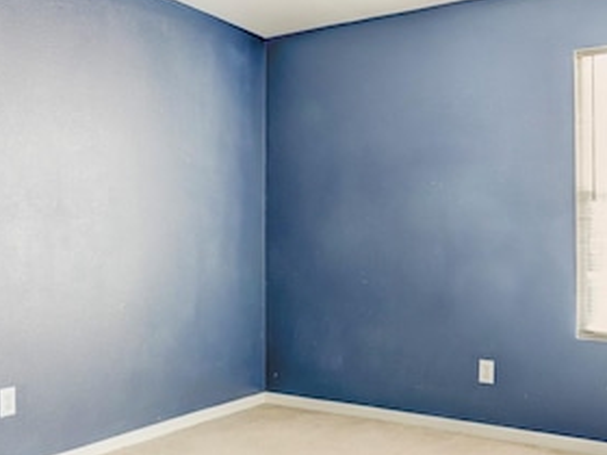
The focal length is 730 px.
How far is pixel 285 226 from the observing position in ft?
16.2

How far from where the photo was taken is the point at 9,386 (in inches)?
131

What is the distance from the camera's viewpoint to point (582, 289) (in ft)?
12.7

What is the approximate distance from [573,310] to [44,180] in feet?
9.15

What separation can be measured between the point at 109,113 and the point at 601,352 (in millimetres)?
2871

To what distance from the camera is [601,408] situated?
12.4 feet

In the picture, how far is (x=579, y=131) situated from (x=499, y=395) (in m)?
1.51

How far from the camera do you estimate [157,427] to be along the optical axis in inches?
161

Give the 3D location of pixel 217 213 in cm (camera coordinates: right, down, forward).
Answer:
(-54, -8, 464)

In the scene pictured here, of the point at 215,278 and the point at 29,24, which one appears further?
the point at 215,278

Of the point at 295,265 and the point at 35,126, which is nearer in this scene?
the point at 35,126

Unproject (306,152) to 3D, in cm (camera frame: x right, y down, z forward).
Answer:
(2, -49, 487)

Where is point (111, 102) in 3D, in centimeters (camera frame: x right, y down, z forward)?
(-102, -66, 391)

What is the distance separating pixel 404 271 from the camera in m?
4.46

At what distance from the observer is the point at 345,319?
4.66 m

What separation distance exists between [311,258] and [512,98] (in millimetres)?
1618

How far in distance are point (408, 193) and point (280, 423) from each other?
1.59 metres

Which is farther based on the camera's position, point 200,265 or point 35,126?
point 200,265

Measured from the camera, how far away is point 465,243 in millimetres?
4236

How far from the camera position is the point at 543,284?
398 cm

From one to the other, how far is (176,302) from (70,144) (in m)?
1.13
